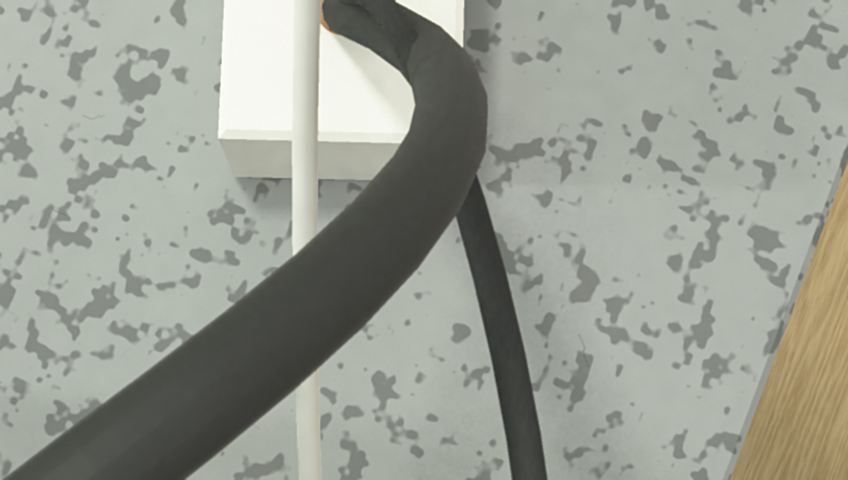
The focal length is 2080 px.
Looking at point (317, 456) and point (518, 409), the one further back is point (317, 456).
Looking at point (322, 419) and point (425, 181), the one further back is point (322, 419).
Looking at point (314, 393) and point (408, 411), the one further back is point (408, 411).
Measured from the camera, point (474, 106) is 33 centimeters away.
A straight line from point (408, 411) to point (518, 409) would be 21 centimeters long.
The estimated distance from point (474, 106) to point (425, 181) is 5 centimeters.
